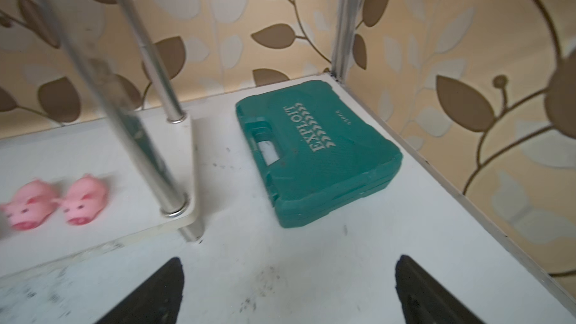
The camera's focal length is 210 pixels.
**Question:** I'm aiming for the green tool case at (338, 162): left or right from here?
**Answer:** Right.

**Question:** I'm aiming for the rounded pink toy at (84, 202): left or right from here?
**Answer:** Left.

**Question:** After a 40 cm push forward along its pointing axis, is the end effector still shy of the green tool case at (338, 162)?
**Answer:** Nope.

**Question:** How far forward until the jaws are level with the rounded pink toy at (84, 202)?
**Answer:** 4.8 in.

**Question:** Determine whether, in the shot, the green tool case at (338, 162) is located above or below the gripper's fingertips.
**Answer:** Above.

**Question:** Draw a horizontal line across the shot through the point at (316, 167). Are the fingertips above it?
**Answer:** Nope.

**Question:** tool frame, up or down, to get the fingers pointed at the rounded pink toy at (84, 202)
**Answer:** Down.

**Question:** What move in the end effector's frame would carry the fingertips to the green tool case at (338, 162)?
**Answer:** Right: 2.8 in / down: 2.2 in / forward: 7.4 in.

